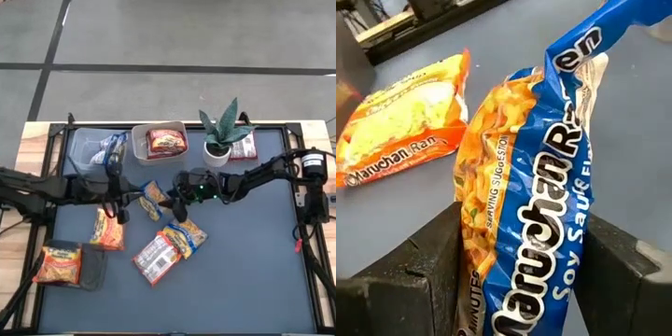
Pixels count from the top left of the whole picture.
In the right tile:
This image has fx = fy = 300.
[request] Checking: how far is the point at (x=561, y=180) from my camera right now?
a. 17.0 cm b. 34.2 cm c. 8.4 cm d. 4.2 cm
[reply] c. 8.4 cm
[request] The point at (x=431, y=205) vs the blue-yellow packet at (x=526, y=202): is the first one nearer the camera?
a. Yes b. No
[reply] b. No
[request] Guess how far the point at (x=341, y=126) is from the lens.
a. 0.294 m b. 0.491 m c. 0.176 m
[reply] a. 0.294 m
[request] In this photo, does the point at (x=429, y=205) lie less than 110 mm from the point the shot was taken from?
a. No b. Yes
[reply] a. No
